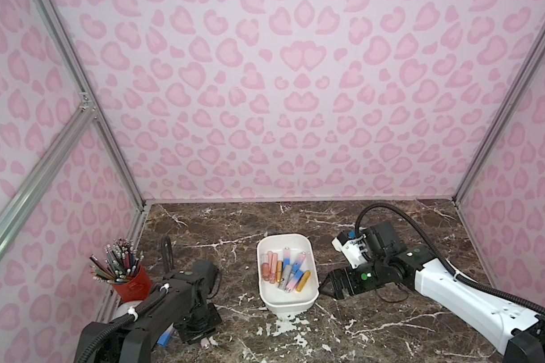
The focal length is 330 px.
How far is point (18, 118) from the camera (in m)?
0.726
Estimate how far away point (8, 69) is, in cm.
69.3
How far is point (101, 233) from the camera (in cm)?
105.2
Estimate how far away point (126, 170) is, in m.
1.142
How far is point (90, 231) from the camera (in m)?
1.002
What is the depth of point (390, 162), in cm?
116.0
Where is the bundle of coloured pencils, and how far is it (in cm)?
(122, 261), 88.6 cm
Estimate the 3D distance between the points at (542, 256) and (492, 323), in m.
0.580
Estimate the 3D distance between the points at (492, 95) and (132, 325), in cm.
109.7
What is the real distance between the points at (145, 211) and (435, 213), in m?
1.061
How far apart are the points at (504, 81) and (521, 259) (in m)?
0.511
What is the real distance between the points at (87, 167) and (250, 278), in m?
0.582
